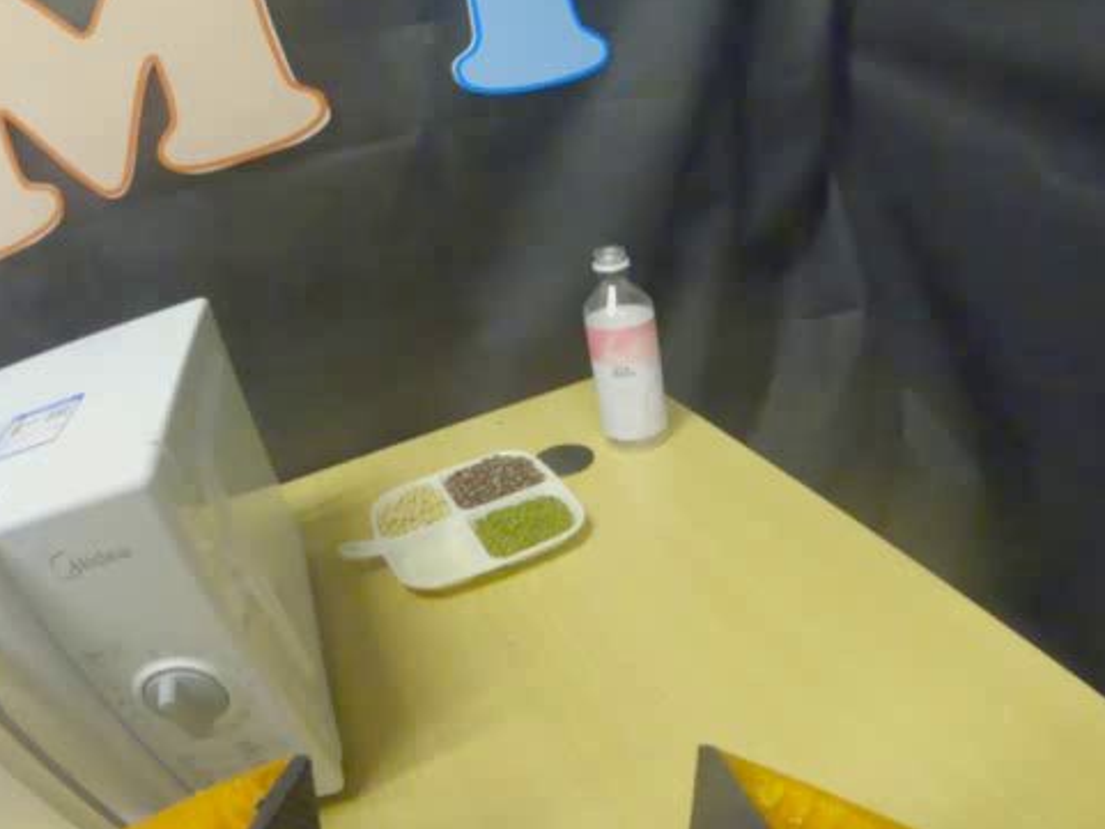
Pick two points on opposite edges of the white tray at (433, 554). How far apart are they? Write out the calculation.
True size ~ 17.6 cm
Edge pixels: (361, 560), (566, 485)
Size in pixels = sqrt((566 - 361)**2 + (560 - 485)**2) = 218 px
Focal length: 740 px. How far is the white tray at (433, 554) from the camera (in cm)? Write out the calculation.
Distance from the camera = focal length * true size / size in pixels = 740 * 17.6 / 218 = 59.7 cm
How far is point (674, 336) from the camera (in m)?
0.771
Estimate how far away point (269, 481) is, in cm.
51.3
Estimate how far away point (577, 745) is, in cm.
38.2
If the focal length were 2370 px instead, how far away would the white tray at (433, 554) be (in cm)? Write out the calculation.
Distance from the camera = focal length * true size / size in pixels = 2370 * 17.6 / 218 = 191.3 cm
